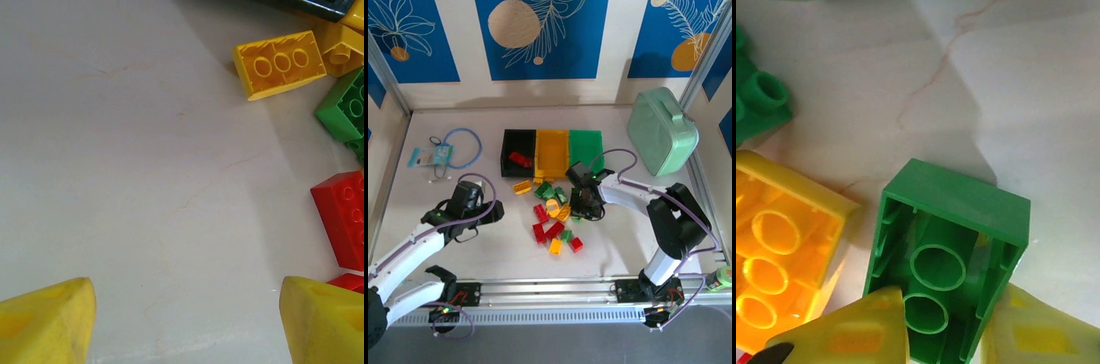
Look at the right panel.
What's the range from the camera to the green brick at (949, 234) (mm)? 77
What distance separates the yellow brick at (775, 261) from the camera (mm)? 94
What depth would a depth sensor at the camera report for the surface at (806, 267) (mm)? 93
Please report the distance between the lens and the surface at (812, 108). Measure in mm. 96
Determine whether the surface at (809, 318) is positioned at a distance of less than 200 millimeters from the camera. yes
